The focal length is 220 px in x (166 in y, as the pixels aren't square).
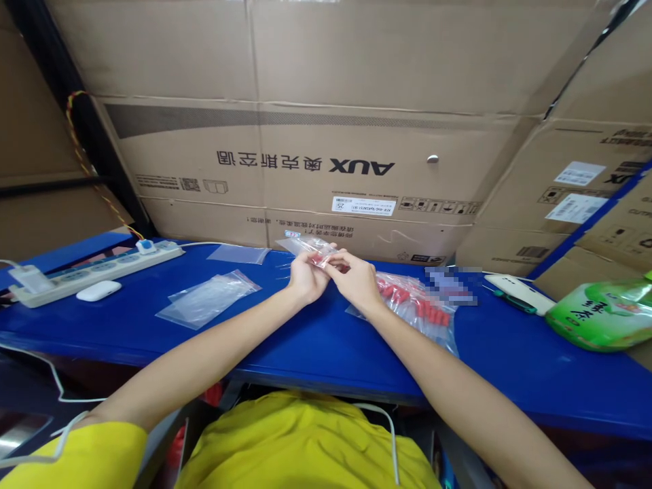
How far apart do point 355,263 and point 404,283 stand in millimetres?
159

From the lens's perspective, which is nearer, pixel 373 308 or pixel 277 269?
pixel 373 308

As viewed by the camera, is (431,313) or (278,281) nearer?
(431,313)

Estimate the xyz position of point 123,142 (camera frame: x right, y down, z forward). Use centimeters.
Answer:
(-46.2, -30.7, 48.0)

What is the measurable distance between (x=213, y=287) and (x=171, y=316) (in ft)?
0.319

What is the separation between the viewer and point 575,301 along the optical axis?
0.409m

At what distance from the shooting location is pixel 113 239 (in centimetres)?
57.2

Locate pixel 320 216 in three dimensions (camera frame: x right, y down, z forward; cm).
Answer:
(-1.6, -9.4, 55.4)

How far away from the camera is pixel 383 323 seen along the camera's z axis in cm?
32.8

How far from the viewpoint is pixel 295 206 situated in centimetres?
54.2

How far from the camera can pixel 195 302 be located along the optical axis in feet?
1.345

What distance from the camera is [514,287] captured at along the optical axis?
0.576 m

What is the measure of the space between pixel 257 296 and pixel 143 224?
488 mm

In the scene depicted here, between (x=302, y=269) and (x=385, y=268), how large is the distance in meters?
0.330

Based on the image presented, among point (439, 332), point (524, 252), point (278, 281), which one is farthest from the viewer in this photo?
point (524, 252)

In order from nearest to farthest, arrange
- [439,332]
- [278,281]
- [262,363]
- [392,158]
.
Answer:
[262,363]
[439,332]
[392,158]
[278,281]

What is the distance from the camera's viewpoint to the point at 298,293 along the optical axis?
14.06 inches

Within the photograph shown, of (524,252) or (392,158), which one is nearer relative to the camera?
(392,158)

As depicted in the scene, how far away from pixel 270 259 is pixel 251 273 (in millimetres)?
83

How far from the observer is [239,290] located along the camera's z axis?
45.5 centimetres

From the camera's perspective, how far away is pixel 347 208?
1.725ft

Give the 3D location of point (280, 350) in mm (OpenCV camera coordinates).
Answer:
(-71, 217, 329)

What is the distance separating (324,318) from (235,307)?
0.175 metres
